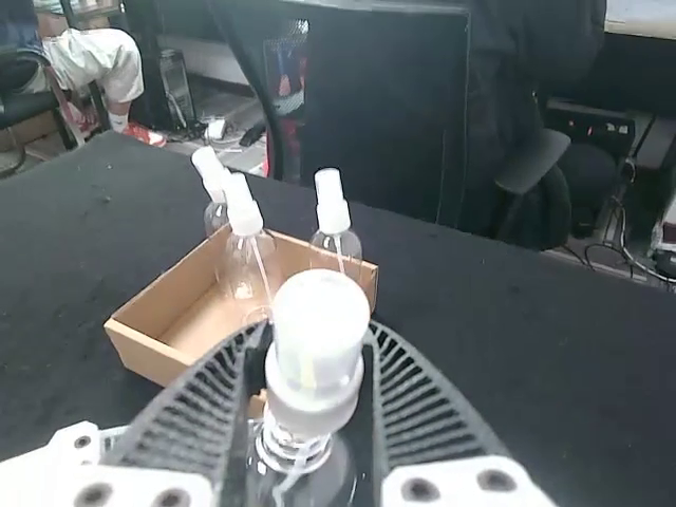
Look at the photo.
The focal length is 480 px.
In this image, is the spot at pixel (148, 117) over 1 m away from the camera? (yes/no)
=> Yes
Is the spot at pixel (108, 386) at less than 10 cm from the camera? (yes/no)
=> No
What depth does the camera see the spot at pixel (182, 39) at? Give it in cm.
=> 214.3 cm
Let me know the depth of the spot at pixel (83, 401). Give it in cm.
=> 34.1 cm
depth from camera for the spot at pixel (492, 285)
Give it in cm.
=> 41.0 cm
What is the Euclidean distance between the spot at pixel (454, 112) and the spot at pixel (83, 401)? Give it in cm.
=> 48.9 cm
